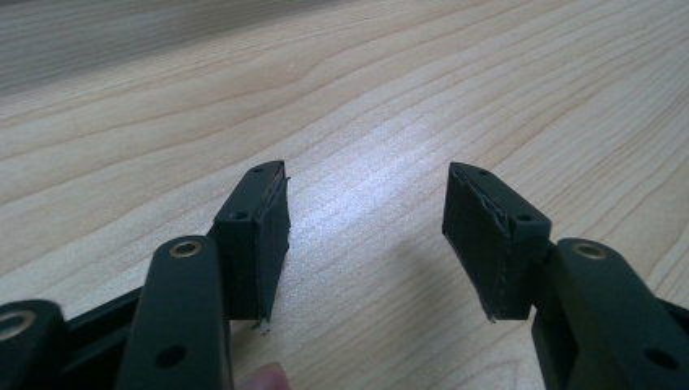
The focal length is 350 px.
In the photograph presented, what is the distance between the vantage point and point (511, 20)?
0.616ft

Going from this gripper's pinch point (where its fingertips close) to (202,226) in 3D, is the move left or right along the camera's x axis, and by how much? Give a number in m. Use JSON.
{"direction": "left", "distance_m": 0.047}

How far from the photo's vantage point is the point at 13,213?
96 millimetres

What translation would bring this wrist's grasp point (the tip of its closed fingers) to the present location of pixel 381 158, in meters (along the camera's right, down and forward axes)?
(0.009, -0.009, 0.022)

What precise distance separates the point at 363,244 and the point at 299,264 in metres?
0.02

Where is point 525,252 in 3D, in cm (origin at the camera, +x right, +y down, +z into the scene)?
(3.7, 1.2, 7.2)

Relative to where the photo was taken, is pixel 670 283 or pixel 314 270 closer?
pixel 314 270

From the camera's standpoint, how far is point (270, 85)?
13.4 centimetres

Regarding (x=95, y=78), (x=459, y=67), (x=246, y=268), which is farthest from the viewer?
(x=459, y=67)

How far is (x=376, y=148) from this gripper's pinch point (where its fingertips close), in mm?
28

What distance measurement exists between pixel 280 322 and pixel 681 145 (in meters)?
0.20

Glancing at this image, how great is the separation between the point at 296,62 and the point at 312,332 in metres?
0.10

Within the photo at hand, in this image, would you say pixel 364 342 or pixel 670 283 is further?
pixel 670 283

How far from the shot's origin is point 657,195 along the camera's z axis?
152mm

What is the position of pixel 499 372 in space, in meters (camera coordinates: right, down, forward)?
(0.046, 0.053, 0.105)

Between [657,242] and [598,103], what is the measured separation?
2.84 inches

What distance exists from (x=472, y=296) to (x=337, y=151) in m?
0.07

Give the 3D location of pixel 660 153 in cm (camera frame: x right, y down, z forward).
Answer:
(14.9, -2.0, 16.5)

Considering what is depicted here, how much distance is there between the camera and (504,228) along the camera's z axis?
2.90 inches

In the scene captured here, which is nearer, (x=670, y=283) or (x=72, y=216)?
(x=72, y=216)

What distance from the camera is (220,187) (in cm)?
11.2

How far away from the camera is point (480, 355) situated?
4.16 inches

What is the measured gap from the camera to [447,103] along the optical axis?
15.0 centimetres

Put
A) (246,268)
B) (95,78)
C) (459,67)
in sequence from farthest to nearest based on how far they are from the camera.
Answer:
(459,67), (95,78), (246,268)

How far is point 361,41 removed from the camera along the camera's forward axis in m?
0.15

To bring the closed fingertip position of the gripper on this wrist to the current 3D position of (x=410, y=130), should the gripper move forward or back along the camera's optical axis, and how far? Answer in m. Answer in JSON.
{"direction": "forward", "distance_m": 0.031}

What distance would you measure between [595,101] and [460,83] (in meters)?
0.07
